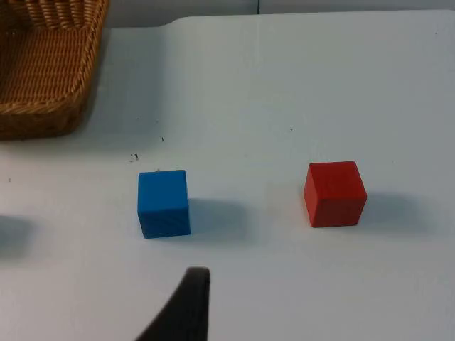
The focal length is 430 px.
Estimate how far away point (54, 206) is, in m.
0.486
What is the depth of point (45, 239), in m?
0.457
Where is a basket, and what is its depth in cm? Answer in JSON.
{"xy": [50, 79], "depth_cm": 62.7}
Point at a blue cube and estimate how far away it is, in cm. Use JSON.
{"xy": [163, 203], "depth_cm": 42.0}
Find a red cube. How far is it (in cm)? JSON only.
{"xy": [335, 193], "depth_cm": 42.5}
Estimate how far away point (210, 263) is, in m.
0.435
